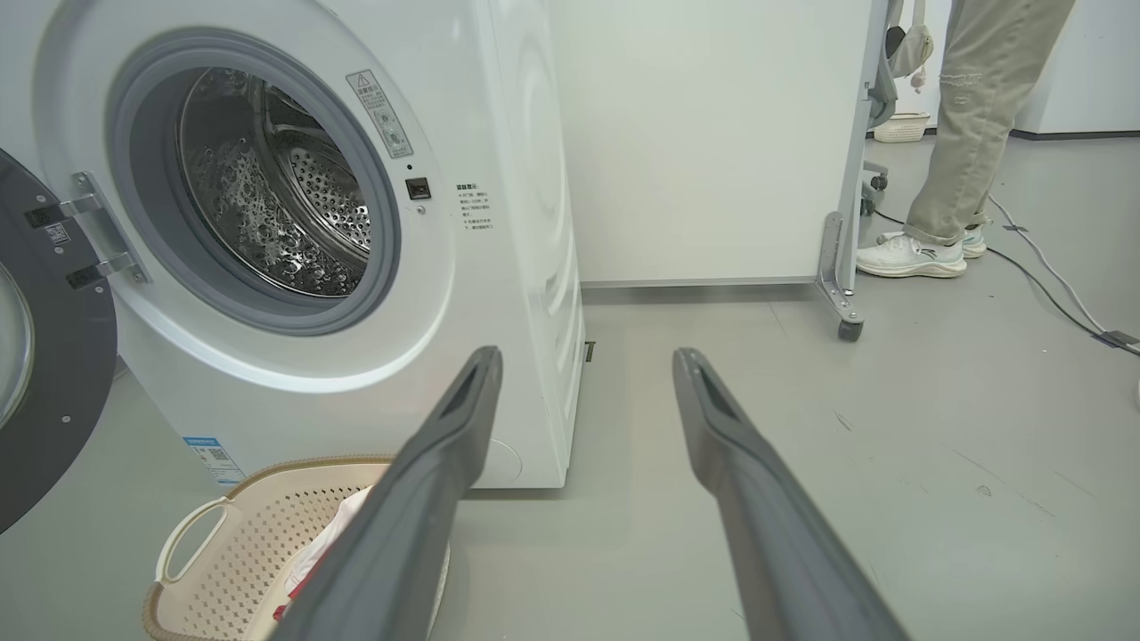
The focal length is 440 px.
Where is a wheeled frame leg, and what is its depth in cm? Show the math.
Pixel: (833, 292)
Edges: (824, 225), (846, 340)
Apparent size = sqrt((846 - 824)^2 + (340 - 225)^2) = 117 px
Physical size ≈ 25.4 cm
Depth = focal length * physical size / apparent size = 440 * 25.4 / 117 = 95.5 cm
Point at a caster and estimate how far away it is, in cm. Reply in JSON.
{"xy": [849, 328], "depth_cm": 88.8}
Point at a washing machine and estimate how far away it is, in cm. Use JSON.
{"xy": [290, 152], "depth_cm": 79.0}
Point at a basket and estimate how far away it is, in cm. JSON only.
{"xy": [211, 604], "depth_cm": 47.1}
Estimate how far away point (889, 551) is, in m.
0.525
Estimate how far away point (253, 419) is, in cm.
60.0
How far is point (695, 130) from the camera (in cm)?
87.3
